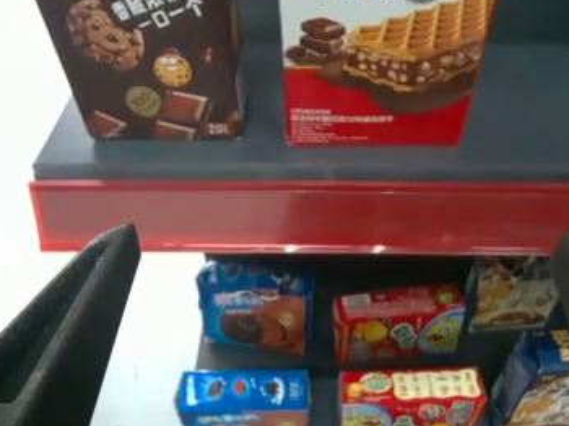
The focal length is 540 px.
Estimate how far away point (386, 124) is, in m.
0.275
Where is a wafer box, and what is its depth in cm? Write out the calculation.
Position in the image: (384, 36)
Opposite edges: (283, 61), (480, 61)
Apparent size = 480 - 283 = 197 px
Actual size ~ 9.1 cm
Distance from the camera = focal length * actual size / apparent size = 540 * 9.1 / 197 = 24.9 cm
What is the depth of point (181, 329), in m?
1.206
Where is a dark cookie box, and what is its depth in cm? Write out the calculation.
Position in the image: (145, 33)
Opposite edges: (60, 60), (238, 60)
Apparent size = 238 - 60 = 178 px
Actual size ~ 8.7 cm
Distance from the camera = focal length * actual size / apparent size = 540 * 8.7 / 178 = 26.4 cm
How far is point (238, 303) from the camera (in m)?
0.592
